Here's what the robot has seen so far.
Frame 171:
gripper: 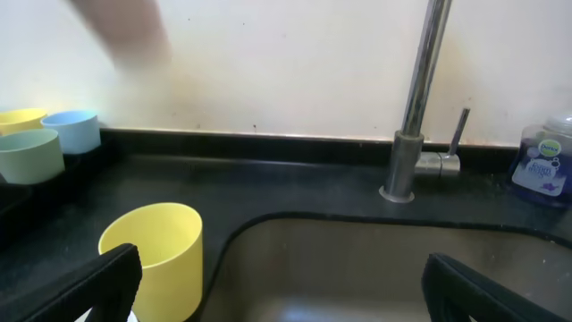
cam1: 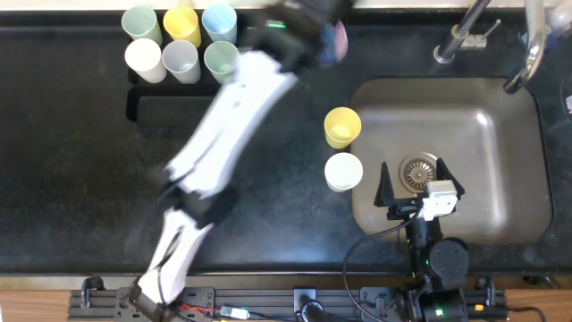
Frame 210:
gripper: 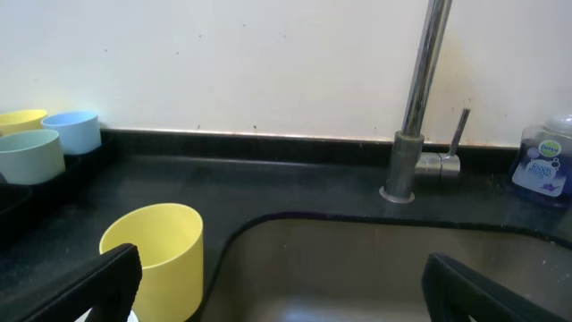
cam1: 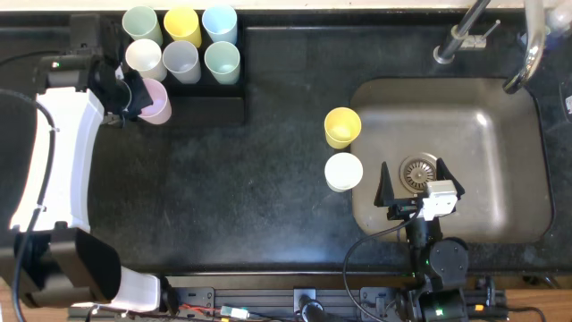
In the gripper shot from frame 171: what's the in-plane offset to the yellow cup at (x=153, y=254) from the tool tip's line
Left by 11.8 cm; down by 11.9 cm.

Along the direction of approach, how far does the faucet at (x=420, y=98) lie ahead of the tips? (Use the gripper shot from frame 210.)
27.7 cm.

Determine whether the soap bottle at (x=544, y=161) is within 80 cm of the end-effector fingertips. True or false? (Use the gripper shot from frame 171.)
True.

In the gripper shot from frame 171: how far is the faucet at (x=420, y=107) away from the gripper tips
32.2 cm.

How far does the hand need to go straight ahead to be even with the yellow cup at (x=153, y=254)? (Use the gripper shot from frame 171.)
11.3 cm.

